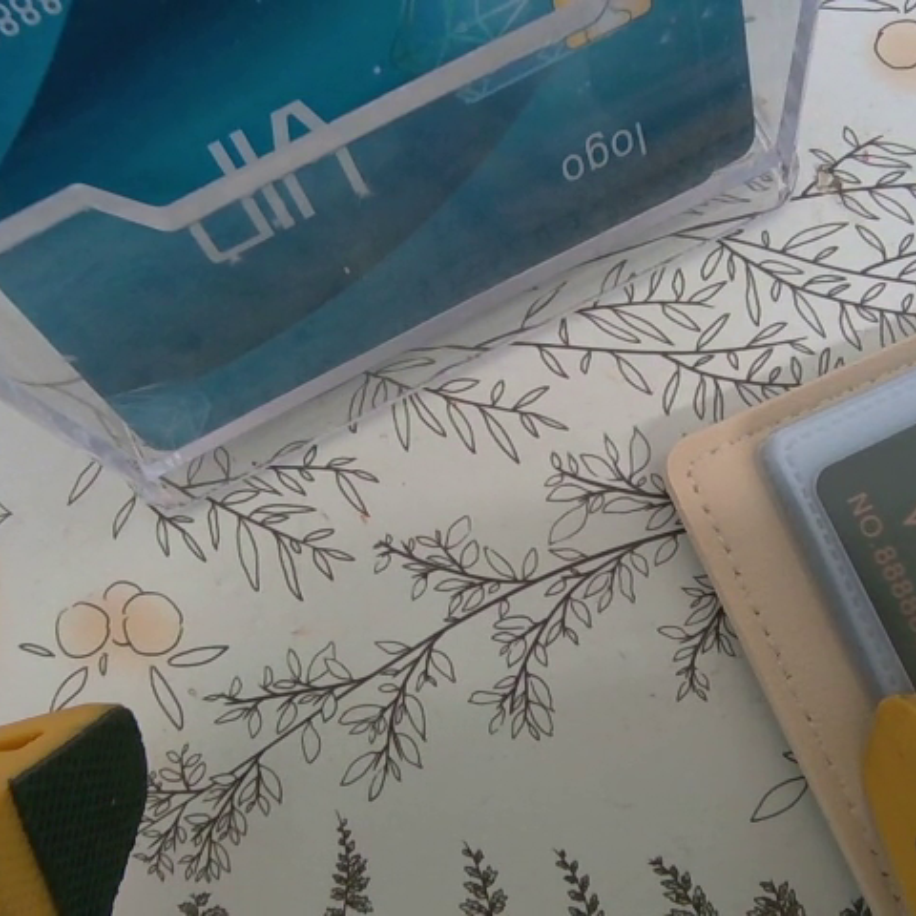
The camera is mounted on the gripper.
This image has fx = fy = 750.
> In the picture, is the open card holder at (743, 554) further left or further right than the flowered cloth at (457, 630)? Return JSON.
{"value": "right"}
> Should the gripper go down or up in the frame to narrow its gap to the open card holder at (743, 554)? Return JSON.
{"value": "up"}
